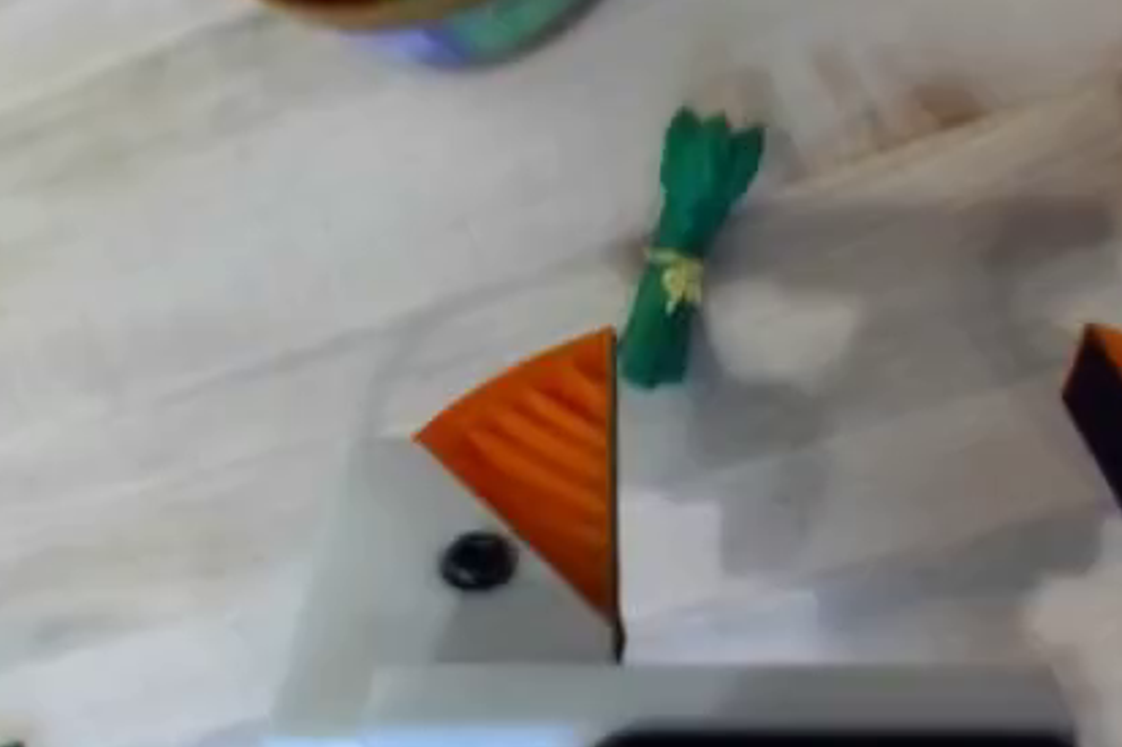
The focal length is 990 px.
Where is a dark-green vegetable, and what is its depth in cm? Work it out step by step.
Position in the image: (691, 243)
Edges: (652, 387), (720, 116)
Span in the image = √((720 - 652)² + (387 - 116)²) = 279 px
Actual span ≈ 9.5 cm
Depth = focal length · actual span / span in the image = 990 · 9.5 / 279 = 33.7 cm
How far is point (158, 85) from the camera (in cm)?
40.6
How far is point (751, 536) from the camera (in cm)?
35.7
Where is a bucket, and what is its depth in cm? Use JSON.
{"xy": [430, 9], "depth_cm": 28.7}
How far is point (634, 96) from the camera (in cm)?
36.7
